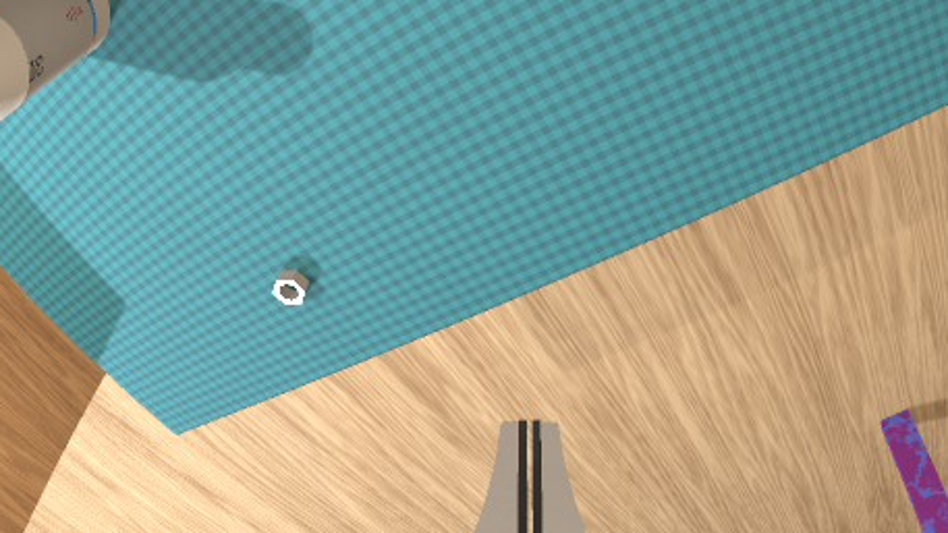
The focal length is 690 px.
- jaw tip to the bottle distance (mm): 279
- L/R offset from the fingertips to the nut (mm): left 148
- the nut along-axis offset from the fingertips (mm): 248
